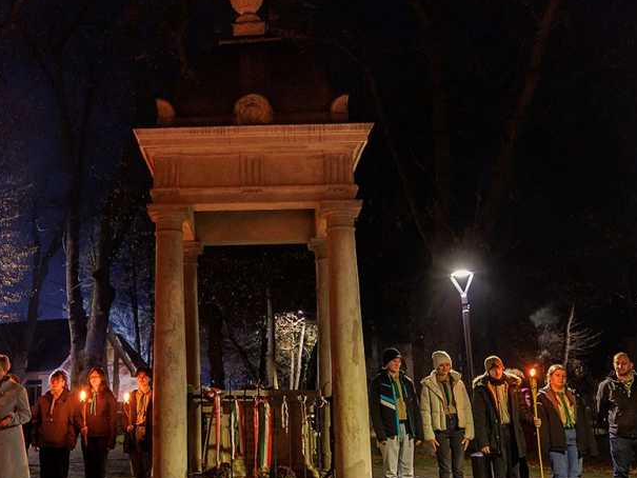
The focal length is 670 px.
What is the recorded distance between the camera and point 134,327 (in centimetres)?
3468

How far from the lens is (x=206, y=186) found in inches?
305

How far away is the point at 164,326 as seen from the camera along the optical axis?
7.43 meters

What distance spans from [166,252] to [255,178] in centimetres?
135

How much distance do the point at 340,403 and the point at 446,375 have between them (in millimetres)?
2566

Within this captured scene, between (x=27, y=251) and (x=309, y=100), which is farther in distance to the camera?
(x=27, y=251)

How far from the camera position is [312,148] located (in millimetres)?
7875

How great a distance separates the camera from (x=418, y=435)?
31.5ft

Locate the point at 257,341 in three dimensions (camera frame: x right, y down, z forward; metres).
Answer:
(-3.39, 5.30, 33.80)

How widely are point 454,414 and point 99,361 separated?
441 inches

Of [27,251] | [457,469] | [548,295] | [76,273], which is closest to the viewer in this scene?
[457,469]

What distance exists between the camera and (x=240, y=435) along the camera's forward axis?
25.2ft

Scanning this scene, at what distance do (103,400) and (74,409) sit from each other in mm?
646

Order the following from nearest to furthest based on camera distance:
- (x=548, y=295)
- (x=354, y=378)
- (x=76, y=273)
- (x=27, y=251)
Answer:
(x=354, y=378) < (x=76, y=273) < (x=27, y=251) < (x=548, y=295)

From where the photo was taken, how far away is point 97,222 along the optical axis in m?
21.3

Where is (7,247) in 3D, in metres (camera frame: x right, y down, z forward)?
(-10.68, 0.32, 21.28)

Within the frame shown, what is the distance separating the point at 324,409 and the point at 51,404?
445 cm

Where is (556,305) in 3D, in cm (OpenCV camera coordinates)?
(1070, 322, 3331)

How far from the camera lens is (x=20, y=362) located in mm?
35725

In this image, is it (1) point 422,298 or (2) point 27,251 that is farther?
(2) point 27,251

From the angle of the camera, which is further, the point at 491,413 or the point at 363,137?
the point at 491,413

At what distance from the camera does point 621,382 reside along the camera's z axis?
977cm

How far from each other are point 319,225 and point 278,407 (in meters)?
2.59
